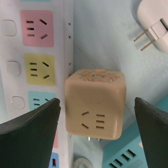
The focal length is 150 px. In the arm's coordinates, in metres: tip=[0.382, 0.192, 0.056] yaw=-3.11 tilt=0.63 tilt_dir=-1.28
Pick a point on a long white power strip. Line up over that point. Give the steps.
Long white power strip: pixel (37, 52)
Where the gripper would land: (96, 101)
Error right in the picture ≈ -0.066 m
Error up in the picture ≈ 0.046 m
Picture right, in the arm's axes = (cos(yaw), sin(yaw)) = (cos(-3.11), sin(-3.11)) = (-1.000, -0.032)
Picture up, in the arm's axes = (-sin(yaw), cos(yaw)) = (0.032, -1.000)
Move = error right × picture right + error up × picture up = -0.066 × (-1.000, -0.032) + 0.046 × (0.032, -1.000) = (0.067, -0.044) m
Target = tip + move = (0.382, 0.192) + (0.067, -0.044) = (0.449, 0.148) m
Length of the move = √(0.067² + (-0.044)²) = 0.080 m
Lined up already (within 0.02 m)? 0.080 ≥ 0.02, so no
